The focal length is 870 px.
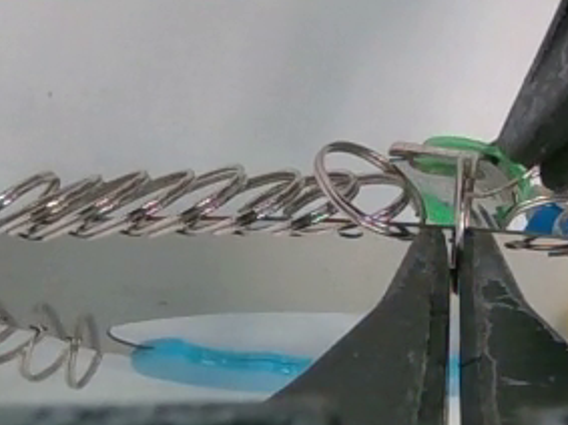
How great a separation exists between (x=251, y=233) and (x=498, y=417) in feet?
0.301

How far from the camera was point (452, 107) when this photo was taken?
0.289 m

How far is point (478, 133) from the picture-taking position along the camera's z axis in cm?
28.5

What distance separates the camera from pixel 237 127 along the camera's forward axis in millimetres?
294

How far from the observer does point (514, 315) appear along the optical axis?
0.335 feet

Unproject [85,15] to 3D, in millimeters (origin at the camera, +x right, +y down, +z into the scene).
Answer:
(-66, -69, 315)

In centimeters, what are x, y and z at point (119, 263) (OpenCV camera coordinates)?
(-3.0, 0.9, 17.5)

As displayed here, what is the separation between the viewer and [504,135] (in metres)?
0.142

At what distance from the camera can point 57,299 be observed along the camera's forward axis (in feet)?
0.622

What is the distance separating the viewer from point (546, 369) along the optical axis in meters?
0.085

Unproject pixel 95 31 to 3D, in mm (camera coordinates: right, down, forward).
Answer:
(-62, -63, 311)

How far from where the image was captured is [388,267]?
16.1 centimetres

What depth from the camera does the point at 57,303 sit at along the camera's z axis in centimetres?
19.0
